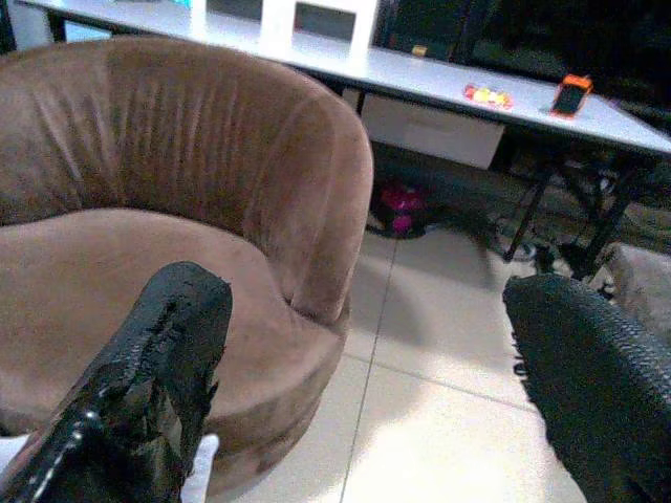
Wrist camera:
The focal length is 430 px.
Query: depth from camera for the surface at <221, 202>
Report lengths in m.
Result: 0.955
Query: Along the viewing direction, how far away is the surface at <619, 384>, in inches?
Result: 2.7
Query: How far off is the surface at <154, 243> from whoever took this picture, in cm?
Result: 86.7
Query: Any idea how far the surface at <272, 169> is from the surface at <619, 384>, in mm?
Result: 855
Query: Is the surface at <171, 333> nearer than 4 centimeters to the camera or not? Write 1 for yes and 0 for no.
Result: 0
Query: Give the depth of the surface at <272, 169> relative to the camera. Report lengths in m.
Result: 0.884
